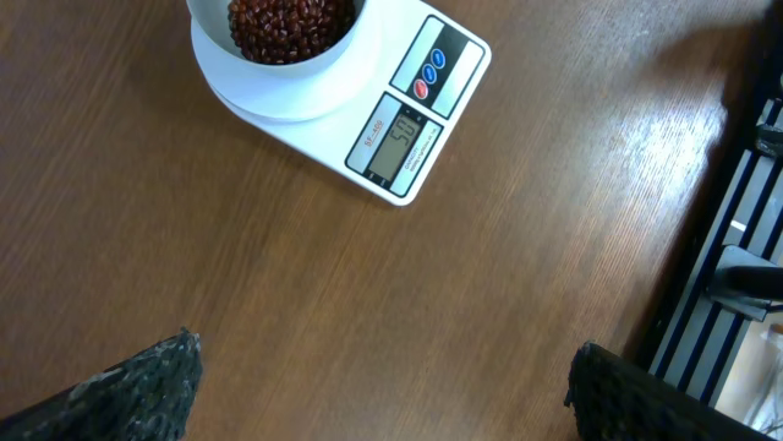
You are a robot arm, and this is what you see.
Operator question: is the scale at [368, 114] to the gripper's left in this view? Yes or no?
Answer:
Yes
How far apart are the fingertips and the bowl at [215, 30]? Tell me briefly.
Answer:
10.6 inches from the fingertips.
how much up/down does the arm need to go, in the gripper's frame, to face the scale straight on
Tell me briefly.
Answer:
Just 0.4 inches up.
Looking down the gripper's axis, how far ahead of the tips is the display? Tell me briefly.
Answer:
9.7 inches from the fingertips.
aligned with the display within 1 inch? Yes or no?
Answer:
Yes
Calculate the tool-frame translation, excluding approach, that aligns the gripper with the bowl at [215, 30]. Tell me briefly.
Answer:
Shift 4.7 inches left and 2.8 inches up.
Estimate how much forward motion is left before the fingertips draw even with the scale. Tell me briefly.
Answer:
9.8 inches.
